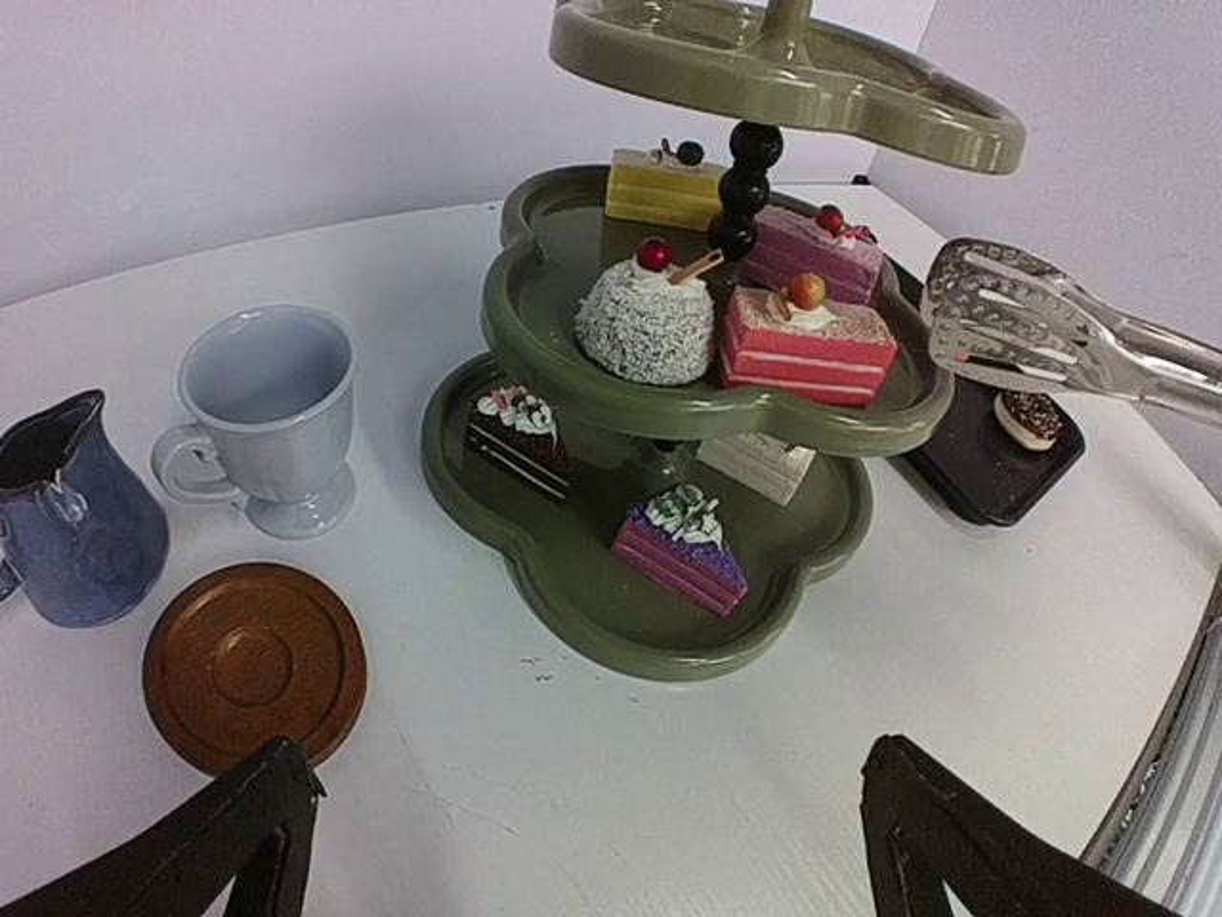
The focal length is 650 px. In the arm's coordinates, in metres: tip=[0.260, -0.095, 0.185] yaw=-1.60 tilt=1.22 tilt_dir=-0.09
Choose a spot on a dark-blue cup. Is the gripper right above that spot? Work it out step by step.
Dark-blue cup: pixel (83, 524)
Going straight down, the gripper lands at: (510, 886)
Offset right in the picture ≈ -0.214 m
Offset up in the picture ≈ 0.109 m
Picture right, in the arm's axes = (cos(yaw), sin(yaw)) = (cos(-1.60), sin(-1.60)) = (-0.029, -1.000)
Picture up, in the arm's axes = (-sin(yaw), cos(yaw)) = (1.000, -0.029)
Move = offset right × picture right + offset up × picture up = -0.214 × (-0.029, -1.000) + 0.109 × (1.000, -0.029) = (0.115, 0.211) m
Goal = tip + move = (0.260, -0.095) + (0.115, 0.211) = (0.375, 0.116) m
Length of the move = √(0.115² + 0.211²) = 0.240 m
Lined up (within 0.02 m)? 0.240 ≥ 0.02, so no
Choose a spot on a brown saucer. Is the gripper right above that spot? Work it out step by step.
Brown saucer: pixel (256, 654)
Going straight down, the gripper lands at: (510, 886)
Offset right in the picture ≈ -0.127 m
Offset up in the picture ≈ 0.088 m
Picture right, in the arm's axes = (cos(yaw), sin(yaw)) = (cos(-1.60), sin(-1.60)) = (-0.029, -1.000)
Picture up, in the arm's axes = (-sin(yaw), cos(yaw)) = (1.000, -0.029)
Move = offset right × picture right + offset up × picture up = -0.127 × (-0.029, -1.000) + 0.088 × (1.000, -0.029) = (0.092, 0.124) m
Goal = tip + move = (0.260, -0.095) + (0.092, 0.124) = (0.352, 0.029) m
Length of the move = √(0.092² + 0.124²) = 0.154 m
Lined up (within 0.02 m)? 0.154 ≥ 0.02, so no
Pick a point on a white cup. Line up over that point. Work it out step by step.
White cup: pixel (264, 381)
Going straight down, the gripper lands at: (510, 886)
Offset right in the picture ≈ -0.152 m
Offset up in the picture ≈ 0.211 m
Picture right, in the arm's axes = (cos(yaw), sin(yaw)) = (cos(-1.60), sin(-1.60)) = (-0.029, -1.000)
Picture up, in the arm's axes = (-sin(yaw), cos(yaw)) = (1.000, -0.029)
Move = offset right × picture right + offset up × picture up = -0.152 × (-0.029, -1.000) + 0.211 × (1.000, -0.029) = (0.215, 0.146) m
Goal = tip + move = (0.260, -0.095) + (0.215, 0.146) = (0.475, 0.051) m
Length of the move = √(0.215² + 0.146²) = 0.260 m
Lined up to begin with (within 0.02 m)? 0.260 ≥ 0.02, so no
